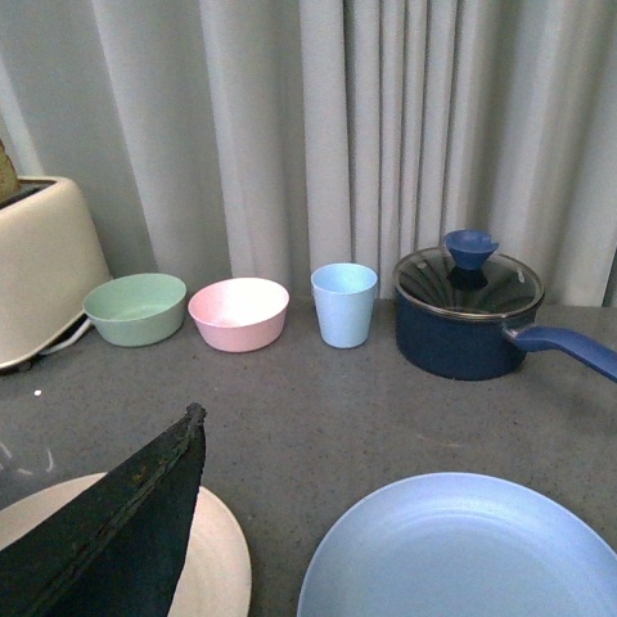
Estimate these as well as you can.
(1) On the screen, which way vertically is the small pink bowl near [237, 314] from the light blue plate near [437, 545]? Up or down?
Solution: up
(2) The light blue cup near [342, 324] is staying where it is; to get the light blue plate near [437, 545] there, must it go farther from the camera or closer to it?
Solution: farther
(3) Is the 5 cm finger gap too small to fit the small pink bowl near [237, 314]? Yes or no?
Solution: yes
